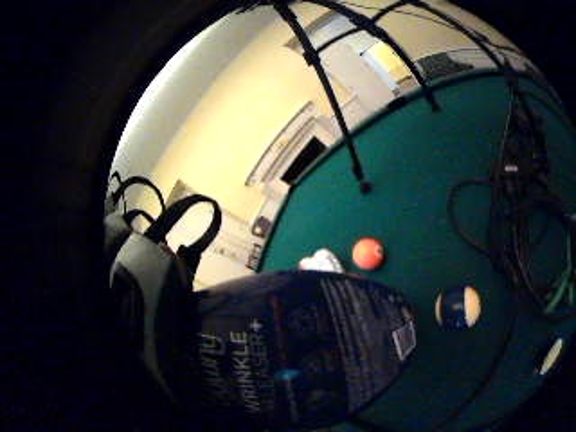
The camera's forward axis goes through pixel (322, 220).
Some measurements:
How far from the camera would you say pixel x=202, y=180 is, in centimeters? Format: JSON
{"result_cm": 231}
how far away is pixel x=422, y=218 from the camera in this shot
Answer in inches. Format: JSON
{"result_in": 9}
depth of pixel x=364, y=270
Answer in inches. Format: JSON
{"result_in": 10}
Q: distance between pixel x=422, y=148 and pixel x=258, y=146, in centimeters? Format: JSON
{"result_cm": 298}
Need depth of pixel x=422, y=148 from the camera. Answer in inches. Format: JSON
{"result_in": 11}
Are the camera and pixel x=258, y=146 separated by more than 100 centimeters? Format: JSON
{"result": true}
